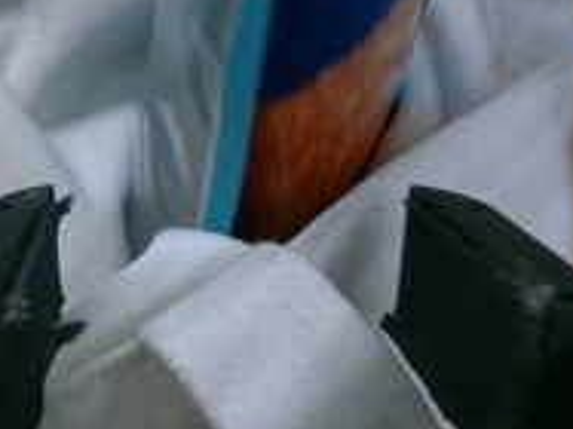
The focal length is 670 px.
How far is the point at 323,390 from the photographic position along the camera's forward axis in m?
0.089

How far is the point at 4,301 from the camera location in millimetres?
73

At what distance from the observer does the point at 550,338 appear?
76mm

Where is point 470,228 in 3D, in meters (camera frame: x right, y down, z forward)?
(0.023, 0.002, 0.091)

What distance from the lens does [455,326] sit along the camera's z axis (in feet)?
0.298

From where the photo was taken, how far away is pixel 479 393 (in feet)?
0.283

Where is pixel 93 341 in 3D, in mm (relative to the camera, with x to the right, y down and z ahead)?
(-28, 18, 93)

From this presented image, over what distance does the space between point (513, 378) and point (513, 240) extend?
0.018 m

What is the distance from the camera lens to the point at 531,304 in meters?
0.077

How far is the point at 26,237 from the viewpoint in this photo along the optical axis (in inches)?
3.27

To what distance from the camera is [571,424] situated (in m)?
0.080

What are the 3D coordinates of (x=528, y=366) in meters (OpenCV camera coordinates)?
(0.026, 0.016, 0.078)

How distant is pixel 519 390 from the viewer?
0.261 feet
